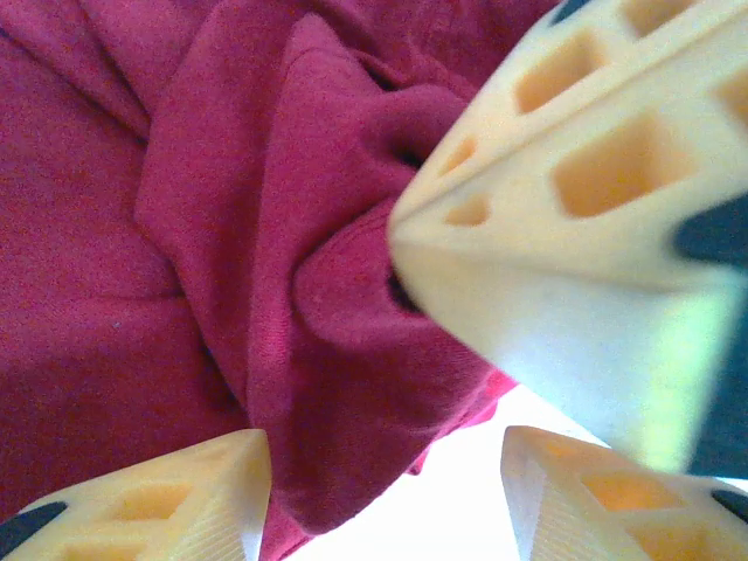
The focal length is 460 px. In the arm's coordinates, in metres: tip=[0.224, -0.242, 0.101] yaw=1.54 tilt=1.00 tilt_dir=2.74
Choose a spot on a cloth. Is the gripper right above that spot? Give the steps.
Cloth: at (208, 157)
Spot straight below the gripper: (386, 447)
Offset right in the picture ≈ -0.043 m
Offset up in the picture ≈ 0.086 m
Picture right, in the arm's axes = (cos(yaw), sin(yaw)) = (cos(1.54), sin(1.54)) = (0.031, 1.000)
Picture up, in the arm's axes = (-sin(yaw), cos(yaw)) = (-1.000, 0.031)
Move = offset right × picture right + offset up × picture up = -0.043 × (0.031, 1.000) + 0.086 × (-1.000, 0.031) = (-0.087, -0.040) m
New position = tip + move = (0.224, -0.242) + (-0.087, -0.040) = (0.137, -0.282) m
Distance to move = √((-0.087)² + (-0.040)²) = 0.096 m
Lined up (within 0.02 m)? 0.096 ≥ 0.02, so no
